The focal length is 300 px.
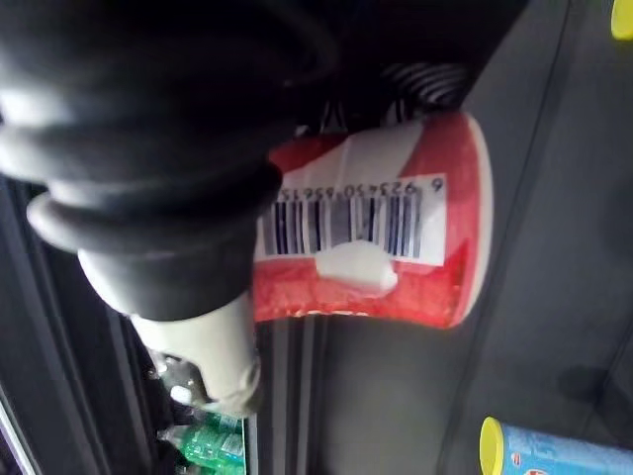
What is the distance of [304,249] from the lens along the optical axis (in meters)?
0.085

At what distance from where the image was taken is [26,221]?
392 mm

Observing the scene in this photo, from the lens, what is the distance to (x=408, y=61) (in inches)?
3.06

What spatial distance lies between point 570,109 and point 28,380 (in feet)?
2.682

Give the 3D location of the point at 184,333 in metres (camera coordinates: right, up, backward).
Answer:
(-0.030, -0.020, -0.072)

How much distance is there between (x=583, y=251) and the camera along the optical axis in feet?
1.248

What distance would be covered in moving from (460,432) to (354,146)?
606 mm

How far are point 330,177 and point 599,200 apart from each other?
1.467ft

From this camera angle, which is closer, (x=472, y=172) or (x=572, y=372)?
(x=472, y=172)

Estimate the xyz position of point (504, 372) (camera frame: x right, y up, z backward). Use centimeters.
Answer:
(29.9, -18.7, -45.5)

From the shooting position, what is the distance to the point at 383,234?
0.081 meters

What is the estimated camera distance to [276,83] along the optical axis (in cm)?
5.6

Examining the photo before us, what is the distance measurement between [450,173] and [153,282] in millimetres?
74

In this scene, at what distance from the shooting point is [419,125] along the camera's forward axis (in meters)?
0.078

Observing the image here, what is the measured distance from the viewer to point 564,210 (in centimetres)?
37.5

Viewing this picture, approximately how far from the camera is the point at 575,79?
33.7 centimetres

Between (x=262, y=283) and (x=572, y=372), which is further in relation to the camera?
(x=572, y=372)

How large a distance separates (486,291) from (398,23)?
447 millimetres

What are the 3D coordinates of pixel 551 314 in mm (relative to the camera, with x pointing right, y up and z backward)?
(337, -89, -413)

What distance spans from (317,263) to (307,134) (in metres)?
0.039

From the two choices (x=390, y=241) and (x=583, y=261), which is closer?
(x=390, y=241)
